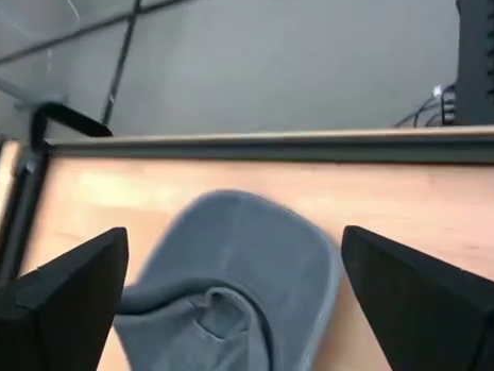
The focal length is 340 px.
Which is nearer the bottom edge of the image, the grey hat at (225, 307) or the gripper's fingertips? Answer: The grey hat at (225, 307)
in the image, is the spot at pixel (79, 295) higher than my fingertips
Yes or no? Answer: No
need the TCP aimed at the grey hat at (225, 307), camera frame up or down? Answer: Down
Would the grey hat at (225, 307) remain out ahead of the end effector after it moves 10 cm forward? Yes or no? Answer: Yes
